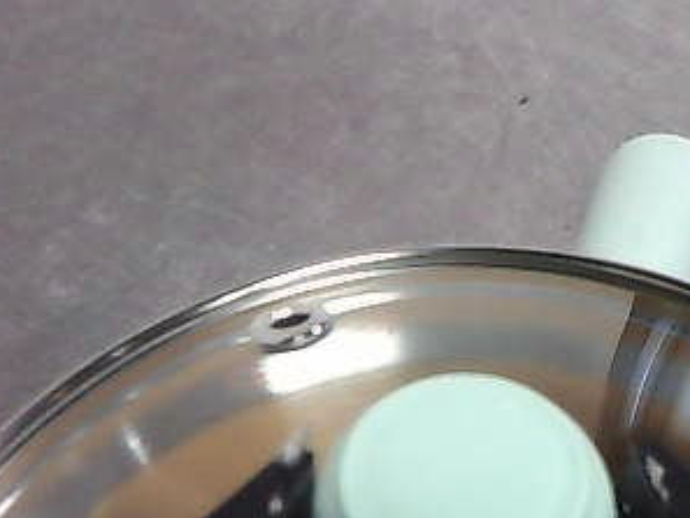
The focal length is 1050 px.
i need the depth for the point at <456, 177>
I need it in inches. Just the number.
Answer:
17.4
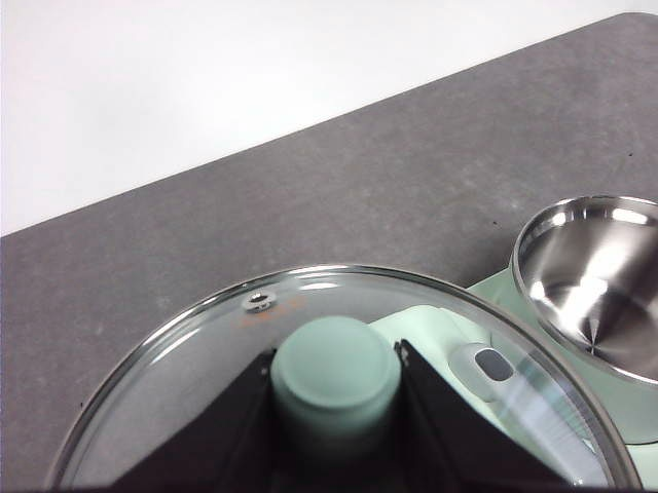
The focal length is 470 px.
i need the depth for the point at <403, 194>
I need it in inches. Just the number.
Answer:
22.5
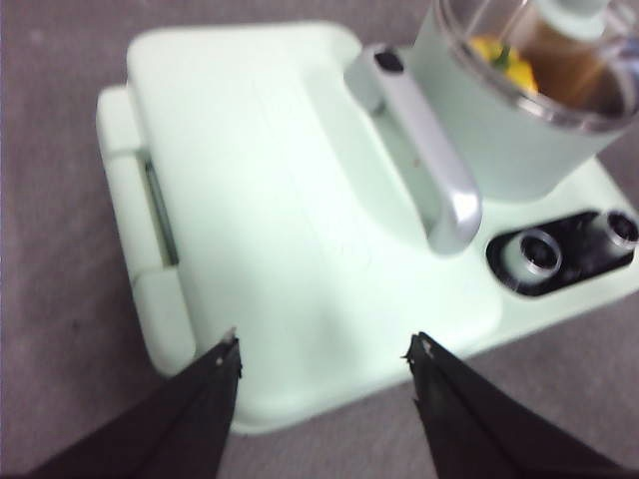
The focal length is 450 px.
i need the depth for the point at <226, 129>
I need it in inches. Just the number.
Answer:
10.6
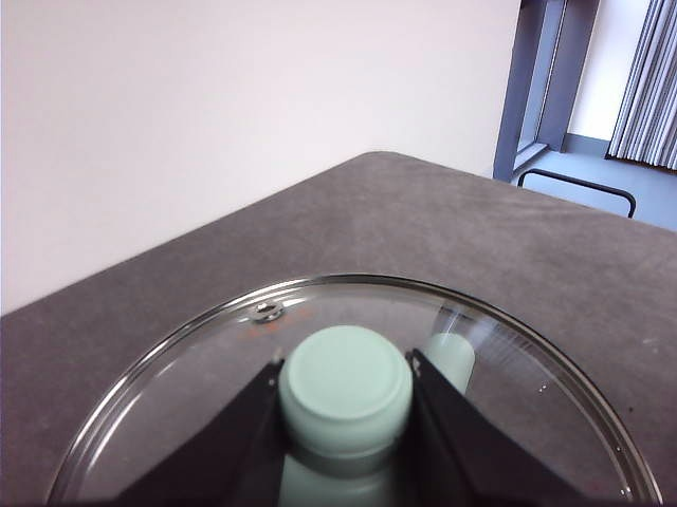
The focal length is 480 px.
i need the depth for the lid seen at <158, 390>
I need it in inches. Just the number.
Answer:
6.4
